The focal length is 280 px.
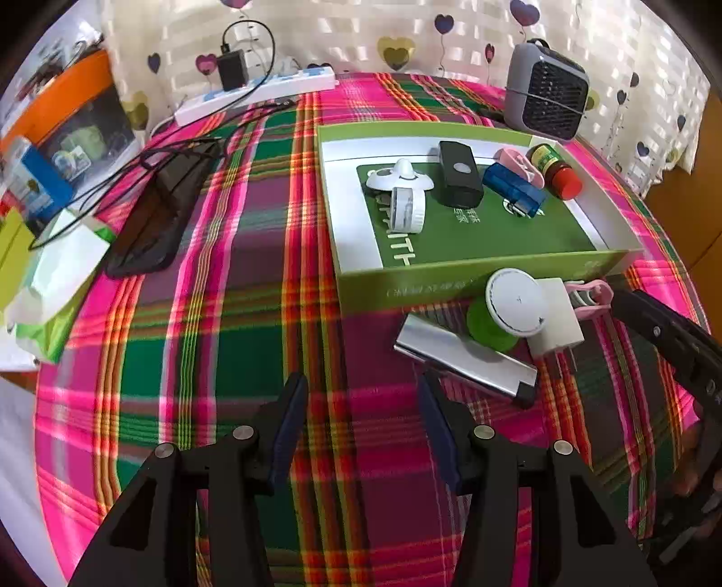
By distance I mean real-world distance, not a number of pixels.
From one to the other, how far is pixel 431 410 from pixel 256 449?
0.061 metres

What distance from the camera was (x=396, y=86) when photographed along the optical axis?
0.326m

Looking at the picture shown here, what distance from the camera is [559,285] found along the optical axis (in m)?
0.128

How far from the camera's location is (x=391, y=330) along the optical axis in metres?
0.137

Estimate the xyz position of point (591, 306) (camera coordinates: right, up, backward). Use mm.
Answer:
(140, 0, -125)

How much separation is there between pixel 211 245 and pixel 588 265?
0.248 metres

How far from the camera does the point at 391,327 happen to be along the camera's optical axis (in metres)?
0.137

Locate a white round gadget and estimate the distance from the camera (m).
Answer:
(402, 181), 0.158 m

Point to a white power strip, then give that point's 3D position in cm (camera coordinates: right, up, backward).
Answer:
(257, 93), at (-14.8, 30.9, -29.4)

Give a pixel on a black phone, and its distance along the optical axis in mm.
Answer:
[154, 217], 174 mm

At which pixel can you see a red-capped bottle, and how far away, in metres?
(557, 174), 0.181 metres

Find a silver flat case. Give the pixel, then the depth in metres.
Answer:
(465, 357), 0.120 metres

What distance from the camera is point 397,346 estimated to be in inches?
4.91

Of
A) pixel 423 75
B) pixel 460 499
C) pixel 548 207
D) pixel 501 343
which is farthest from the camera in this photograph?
pixel 423 75

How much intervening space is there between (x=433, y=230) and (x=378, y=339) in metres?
0.080

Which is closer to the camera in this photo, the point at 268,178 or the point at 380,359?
the point at 380,359

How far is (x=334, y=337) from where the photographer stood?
0.444 ft

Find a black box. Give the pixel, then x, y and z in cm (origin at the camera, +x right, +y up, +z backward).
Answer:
(458,174), at (6.7, 9.0, -16.5)

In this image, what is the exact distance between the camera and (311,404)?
0.120m

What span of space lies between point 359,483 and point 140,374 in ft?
0.448

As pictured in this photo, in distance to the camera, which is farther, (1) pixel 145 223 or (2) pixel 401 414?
(1) pixel 145 223

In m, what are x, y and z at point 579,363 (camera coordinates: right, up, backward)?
(0.131, -0.034, -0.126)

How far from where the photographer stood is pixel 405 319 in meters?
0.129
